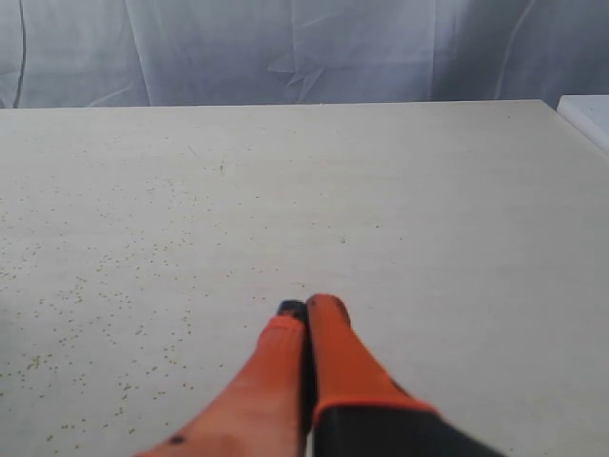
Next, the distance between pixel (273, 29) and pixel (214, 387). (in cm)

roughly 53.5 centimetres

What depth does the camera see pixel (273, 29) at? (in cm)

roughly 66.4 centimetres

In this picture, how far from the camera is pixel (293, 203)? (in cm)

roughly 44.1 centimetres

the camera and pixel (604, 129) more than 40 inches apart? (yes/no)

no

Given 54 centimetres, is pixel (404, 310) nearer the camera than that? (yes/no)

yes

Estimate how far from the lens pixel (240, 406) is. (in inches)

roughly 2.9 inches

